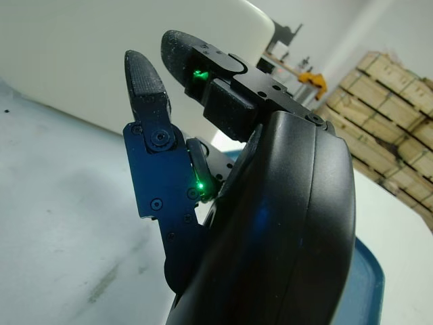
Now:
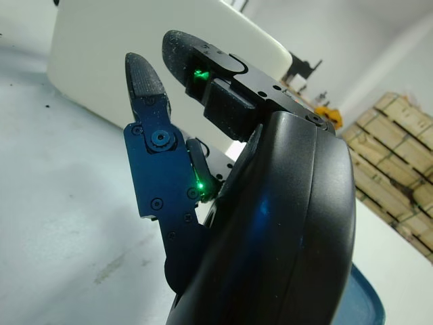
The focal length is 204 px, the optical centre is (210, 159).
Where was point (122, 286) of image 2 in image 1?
[120, 299]
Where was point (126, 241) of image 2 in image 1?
[117, 250]
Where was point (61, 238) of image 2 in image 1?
[44, 260]
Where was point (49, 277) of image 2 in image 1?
[37, 305]
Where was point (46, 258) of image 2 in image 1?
[31, 286]
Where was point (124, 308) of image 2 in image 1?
[125, 323]
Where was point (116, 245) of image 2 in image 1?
[107, 257]
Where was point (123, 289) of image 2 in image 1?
[121, 303]
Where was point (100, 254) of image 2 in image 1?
[91, 270]
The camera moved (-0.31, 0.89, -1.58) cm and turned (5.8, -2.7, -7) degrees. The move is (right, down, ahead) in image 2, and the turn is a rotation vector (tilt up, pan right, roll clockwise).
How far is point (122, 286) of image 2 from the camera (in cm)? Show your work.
Match in image 1: (120, 299)
Lens distortion: small
Without the rotation = (120, 299) rotated by (-5.8, 2.7, 7) degrees = (107, 315)
Parallax in y = 315 - 286 = 29 px
Pixels from centre = 315 - 159 = 156 px
Depth = (focal length × move down - pixels from centre × move ahead) / parallax = (204 × 0.89 - 156 × (-1.58)) / 29 = (181.56 - (-246.48)) / 29 = 428.04 / 29 = 14.8 cm
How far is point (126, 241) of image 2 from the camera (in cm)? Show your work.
Match in image 1: (117, 250)
Lens distortion: small
Without the rotation = (117, 250) rotated by (-5.8, 2.7, 7) degrees = (112, 262)
Parallax in y = 262 - 241 = 21 px
Pixels from centre = 262 - 159 = 103 px
Depth = (focal length × move down - pixels from centre × move ahead) / parallax = (204 × 0.89 - 103 × (-1.58)) / 21 = (181.56 - (-162.74)) / 21 = 344.3 / 21 = 16.4 cm
